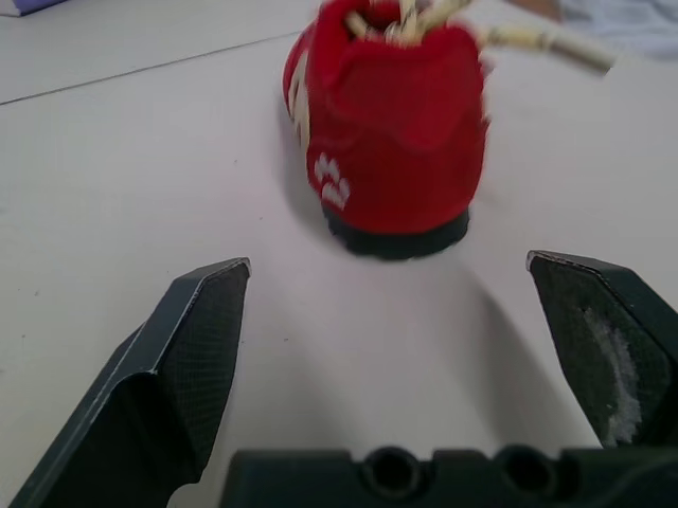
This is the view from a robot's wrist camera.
- closest to cam between the spot at pixel [433, 42] and the spot at pixel [338, 230]?
= spot at pixel [433, 42]
- Tell me the distance from the viewpoint to the spot at pixel [501, 355]. Answer in cm. Round it.
= 11
- From where this photo was taken, how far away is the spot at pixel [458, 348] in cm? Round it.
= 11
- Guess how far the spot at pixel [462, 229] is from the lens. Answer in cm. Round it.
= 14
- What depth would a depth sensor at the camera report for the spot at pixel [228, 319] in cm? Round it.
= 9
